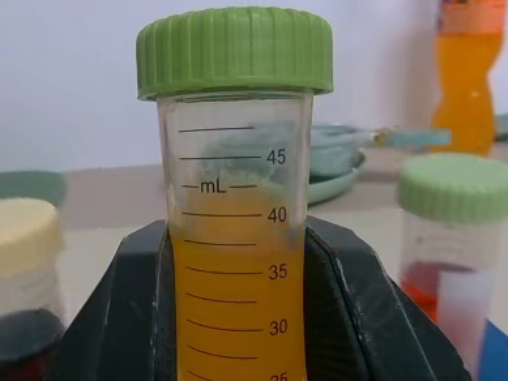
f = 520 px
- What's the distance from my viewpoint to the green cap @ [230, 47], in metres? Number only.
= 0.076
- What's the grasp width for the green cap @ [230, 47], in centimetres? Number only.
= 1.2
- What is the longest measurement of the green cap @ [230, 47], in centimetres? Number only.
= 3.2
